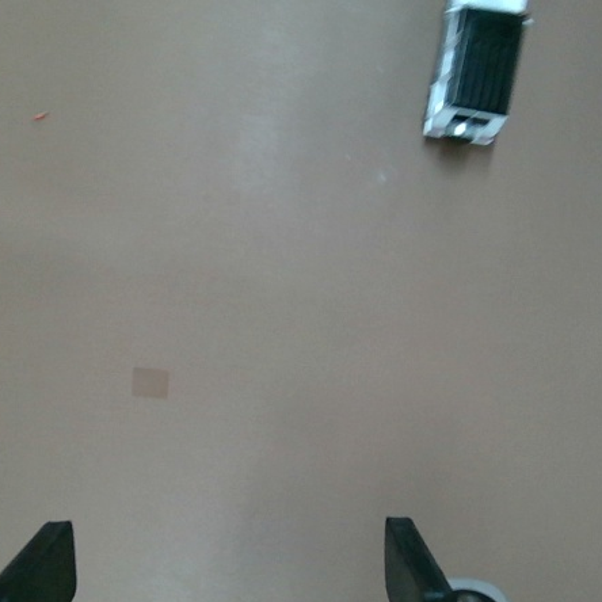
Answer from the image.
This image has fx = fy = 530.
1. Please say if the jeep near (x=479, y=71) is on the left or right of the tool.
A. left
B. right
B. right
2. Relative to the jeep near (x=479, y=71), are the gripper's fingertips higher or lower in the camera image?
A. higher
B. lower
B. lower
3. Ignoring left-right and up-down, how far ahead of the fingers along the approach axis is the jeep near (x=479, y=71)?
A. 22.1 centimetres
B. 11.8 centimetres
A. 22.1 centimetres
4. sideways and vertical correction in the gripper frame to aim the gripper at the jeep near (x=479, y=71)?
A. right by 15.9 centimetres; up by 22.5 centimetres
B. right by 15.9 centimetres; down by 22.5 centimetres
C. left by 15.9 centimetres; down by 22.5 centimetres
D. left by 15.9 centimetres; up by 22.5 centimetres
A. right by 15.9 centimetres; up by 22.5 centimetres
